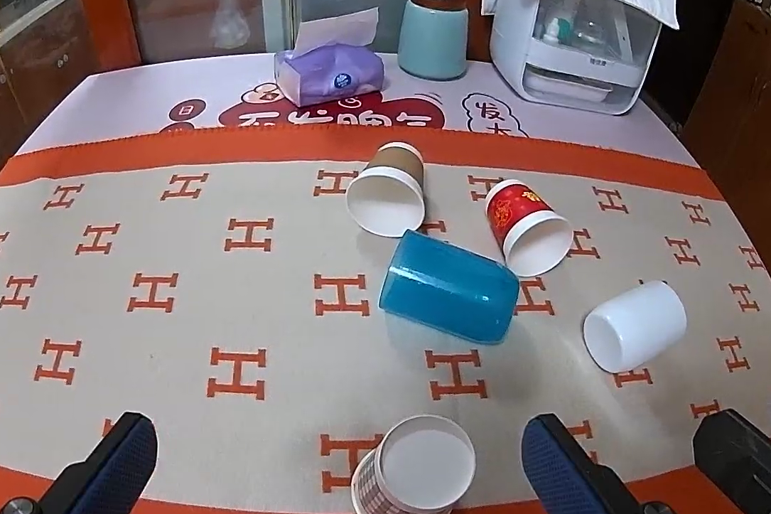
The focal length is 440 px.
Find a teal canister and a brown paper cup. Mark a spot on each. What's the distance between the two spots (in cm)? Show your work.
Teal canister: at (432, 33), depth: about 56.7 cm
Brown paper cup: at (386, 200), depth: about 40.3 cm
Offset in the image plane: about 32.3 cm
Depth offset = 56.7 - 40.3 = 16.4 cm
Distance = sqrt(offset in the image plane^2 + depth offset^2) = sqrt(32.3^2 + 16.4^2) = 36.2 cm
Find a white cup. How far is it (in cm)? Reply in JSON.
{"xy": [634, 327], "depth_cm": 29.9}
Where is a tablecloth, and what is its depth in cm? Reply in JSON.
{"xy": [166, 352], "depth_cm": 34.7}
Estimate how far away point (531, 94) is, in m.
0.595
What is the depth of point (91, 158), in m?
0.515
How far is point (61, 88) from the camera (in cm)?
147.7
